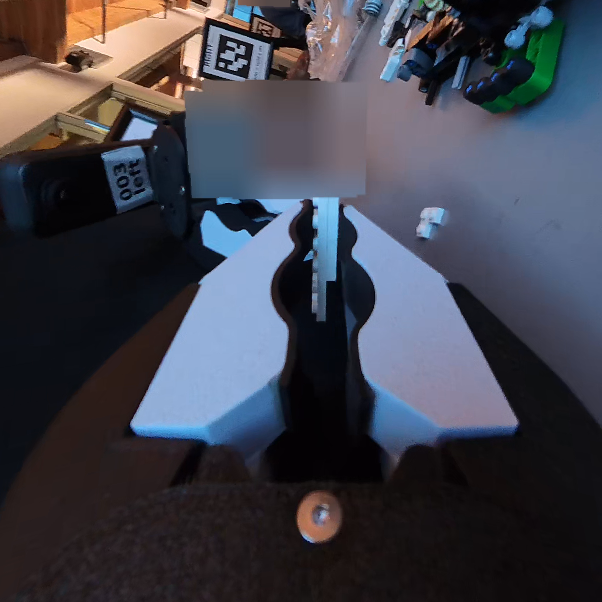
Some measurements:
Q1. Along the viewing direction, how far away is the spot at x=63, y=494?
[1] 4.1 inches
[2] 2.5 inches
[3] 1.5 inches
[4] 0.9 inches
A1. [2]

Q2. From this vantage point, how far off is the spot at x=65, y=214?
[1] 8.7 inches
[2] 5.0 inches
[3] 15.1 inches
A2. [1]

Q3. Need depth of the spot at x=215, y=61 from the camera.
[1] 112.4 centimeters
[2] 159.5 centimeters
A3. [2]

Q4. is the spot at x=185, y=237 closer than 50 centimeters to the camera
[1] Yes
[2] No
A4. [1]

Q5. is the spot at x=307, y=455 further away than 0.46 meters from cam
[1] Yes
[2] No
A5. [2]

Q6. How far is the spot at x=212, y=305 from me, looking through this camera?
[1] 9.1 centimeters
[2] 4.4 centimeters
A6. [1]

